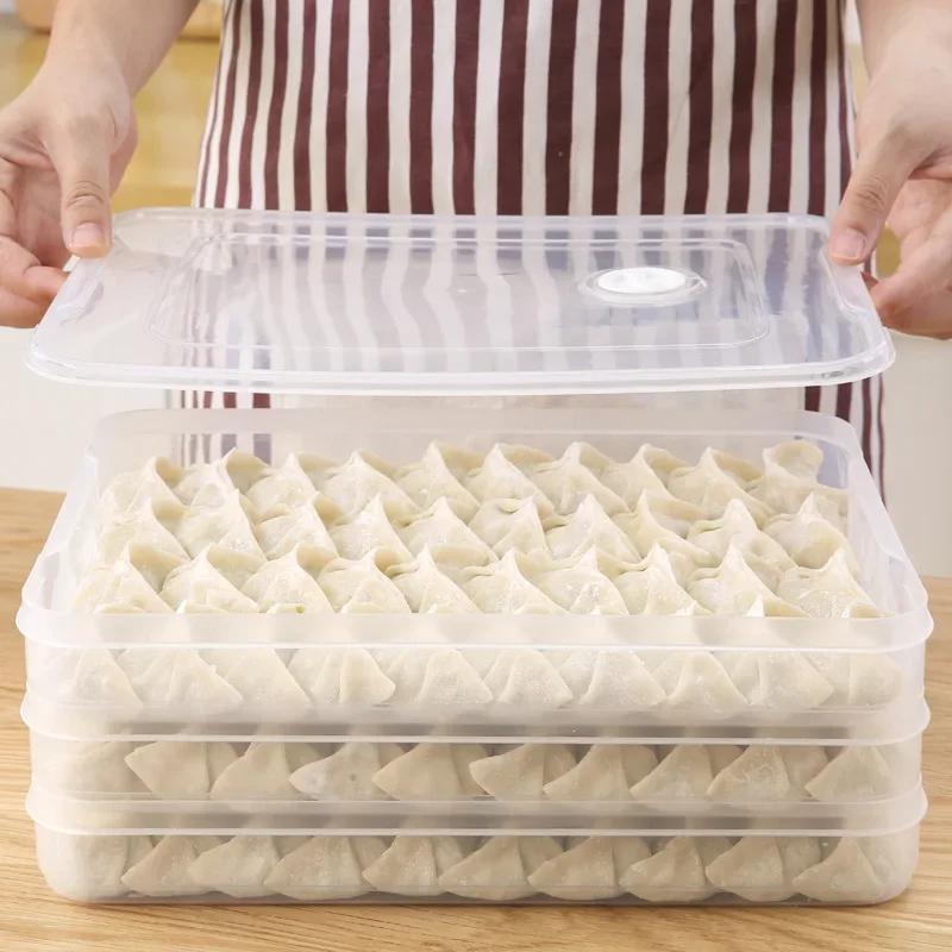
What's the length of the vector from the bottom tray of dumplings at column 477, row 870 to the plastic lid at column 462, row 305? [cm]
Looks like 24.8 cm.
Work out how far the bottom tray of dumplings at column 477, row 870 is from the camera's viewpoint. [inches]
That's 31.4 in.
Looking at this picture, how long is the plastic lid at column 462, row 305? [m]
Maybe 0.342 m.
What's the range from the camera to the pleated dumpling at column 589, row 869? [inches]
Estimated at 31.5 in.
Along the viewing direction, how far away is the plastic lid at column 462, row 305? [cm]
Roughly 92.0 cm from the viewpoint.
